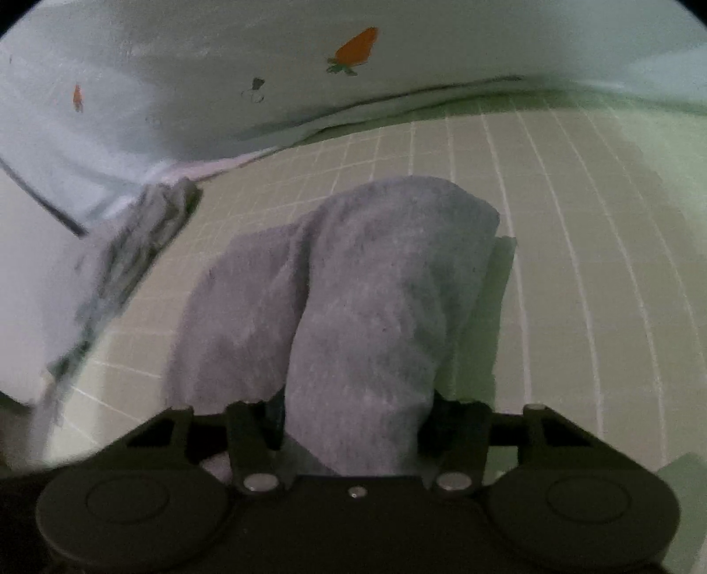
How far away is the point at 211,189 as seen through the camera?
1.333ft

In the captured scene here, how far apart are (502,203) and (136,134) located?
50.8 centimetres

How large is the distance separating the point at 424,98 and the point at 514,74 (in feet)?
0.344

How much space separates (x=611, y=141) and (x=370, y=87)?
24.7 centimetres

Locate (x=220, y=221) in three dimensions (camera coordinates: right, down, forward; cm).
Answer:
(-16.0, -10.0, 34.2)

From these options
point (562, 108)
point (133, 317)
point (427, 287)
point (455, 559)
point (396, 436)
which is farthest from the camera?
point (133, 317)

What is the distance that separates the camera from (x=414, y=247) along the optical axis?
0.388ft

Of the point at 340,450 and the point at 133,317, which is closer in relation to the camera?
the point at 340,450

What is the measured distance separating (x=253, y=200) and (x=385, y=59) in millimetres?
207

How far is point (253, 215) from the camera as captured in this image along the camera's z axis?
318mm

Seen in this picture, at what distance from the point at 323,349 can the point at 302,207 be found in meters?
0.217

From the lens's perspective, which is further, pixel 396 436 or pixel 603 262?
pixel 603 262

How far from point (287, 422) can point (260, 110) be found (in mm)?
366

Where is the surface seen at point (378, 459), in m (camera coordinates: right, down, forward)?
(0.005, 0.042, 0.086)

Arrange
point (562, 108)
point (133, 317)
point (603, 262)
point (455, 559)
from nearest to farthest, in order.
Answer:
point (455, 559) → point (603, 262) → point (562, 108) → point (133, 317)

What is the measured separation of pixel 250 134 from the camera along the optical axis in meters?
0.364

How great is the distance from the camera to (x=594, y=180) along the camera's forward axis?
0.623ft

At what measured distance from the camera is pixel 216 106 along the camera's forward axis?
317 millimetres

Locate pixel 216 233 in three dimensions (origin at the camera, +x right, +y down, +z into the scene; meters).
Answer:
(-0.158, -0.084, 0.331)

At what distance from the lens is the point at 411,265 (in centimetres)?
11.4

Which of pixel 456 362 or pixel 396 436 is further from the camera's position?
pixel 456 362

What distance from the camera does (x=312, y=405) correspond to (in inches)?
3.83

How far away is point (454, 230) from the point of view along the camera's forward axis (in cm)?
13.2
